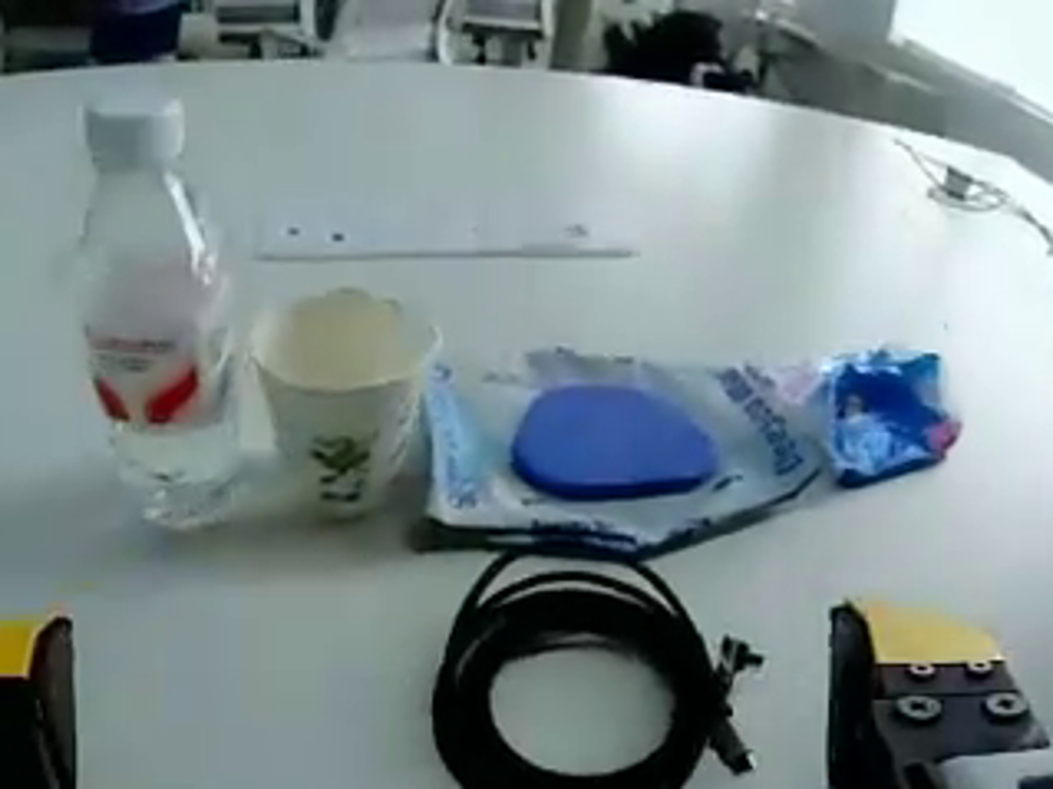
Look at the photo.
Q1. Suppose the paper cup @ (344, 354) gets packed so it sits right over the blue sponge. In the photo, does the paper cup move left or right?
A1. Right.

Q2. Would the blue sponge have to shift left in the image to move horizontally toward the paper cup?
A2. Yes.

